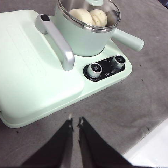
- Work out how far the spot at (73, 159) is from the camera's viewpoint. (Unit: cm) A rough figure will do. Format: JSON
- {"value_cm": 32}
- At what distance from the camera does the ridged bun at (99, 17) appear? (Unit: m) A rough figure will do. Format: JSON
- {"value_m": 0.40}
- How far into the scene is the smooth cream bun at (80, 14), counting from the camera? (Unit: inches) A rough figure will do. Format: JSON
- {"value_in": 15}
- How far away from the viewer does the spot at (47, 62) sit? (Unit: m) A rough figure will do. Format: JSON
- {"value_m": 0.32}
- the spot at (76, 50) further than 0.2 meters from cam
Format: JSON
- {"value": true}
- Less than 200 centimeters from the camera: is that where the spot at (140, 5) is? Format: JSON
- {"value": true}
